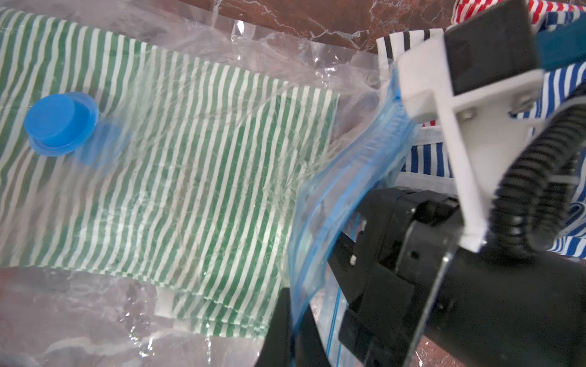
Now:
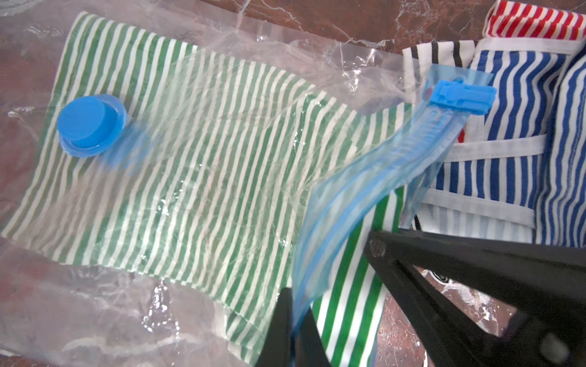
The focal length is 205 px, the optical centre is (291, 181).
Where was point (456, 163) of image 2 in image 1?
[428, 146]
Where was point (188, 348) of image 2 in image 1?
[176, 342]
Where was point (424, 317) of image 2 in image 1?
moved
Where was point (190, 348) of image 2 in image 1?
[177, 342]
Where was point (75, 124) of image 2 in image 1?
[48, 122]
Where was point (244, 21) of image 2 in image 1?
[218, 19]
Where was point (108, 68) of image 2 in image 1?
[82, 65]
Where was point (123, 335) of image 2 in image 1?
[108, 334]
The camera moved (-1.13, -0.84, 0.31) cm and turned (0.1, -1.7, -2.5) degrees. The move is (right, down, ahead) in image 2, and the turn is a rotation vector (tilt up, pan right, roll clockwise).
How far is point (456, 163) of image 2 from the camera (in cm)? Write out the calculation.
In image 1: (428, 146)
Lens distortion: small
Corrected for the turn = (428, 146) rotated by (-0.1, 1.7, 2.5) degrees = (438, 152)
Disparity in x = 438 - 456 = -18 px
Pixels from centre = 438 - 291 = 147 px
Depth = (focal length * move right - pixels from centre * move ahead) / disparity = (205 * (-1.13) - 147 * 0.31) / (-18) = (-231.65 - 45.57) / (-18) = -277.22 / (-18) = 15.4 cm
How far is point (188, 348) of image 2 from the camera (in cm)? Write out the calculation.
In image 1: (176, 342)
Lens distortion: small, but non-square pixels can throw off triangulation
Estimated depth: about 17.7 cm
